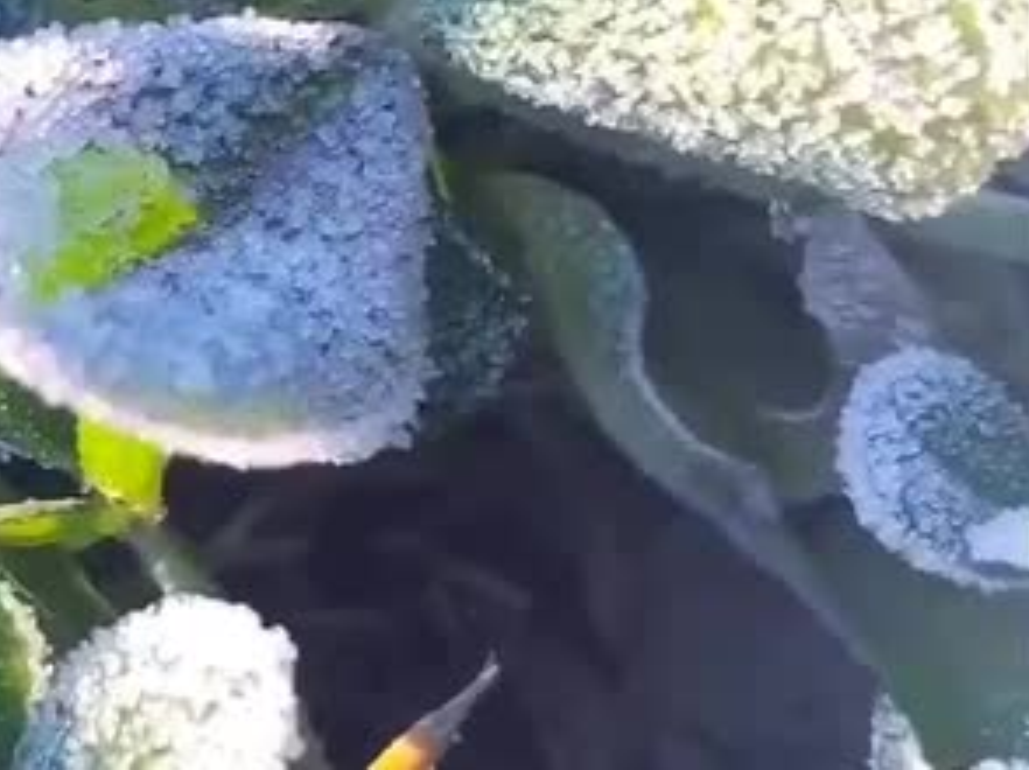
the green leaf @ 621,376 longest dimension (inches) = 0.8
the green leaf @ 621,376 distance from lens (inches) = 6.0
